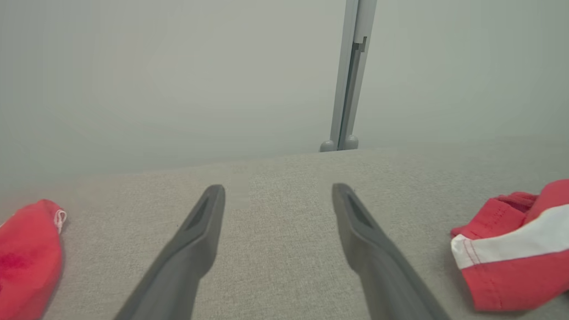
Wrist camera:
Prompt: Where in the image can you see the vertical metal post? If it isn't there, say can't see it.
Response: column 352, row 56

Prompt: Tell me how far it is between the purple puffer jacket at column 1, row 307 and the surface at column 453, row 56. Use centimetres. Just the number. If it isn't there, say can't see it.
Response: can't see it

